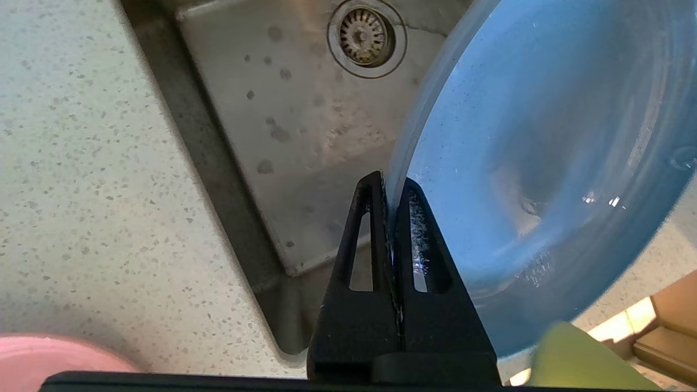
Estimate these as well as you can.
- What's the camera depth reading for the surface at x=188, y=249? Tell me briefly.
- 25.9 cm from the camera.
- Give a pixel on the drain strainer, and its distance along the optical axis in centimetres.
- x=365, y=36, 51.6 cm
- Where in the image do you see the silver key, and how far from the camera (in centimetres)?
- I don't see the silver key anywhere in the frame.
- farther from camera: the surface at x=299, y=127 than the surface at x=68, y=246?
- Yep
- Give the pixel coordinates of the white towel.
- I'd need a view that shows the white towel, and this one doesn't.
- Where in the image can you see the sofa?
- I can't spot any sofa.
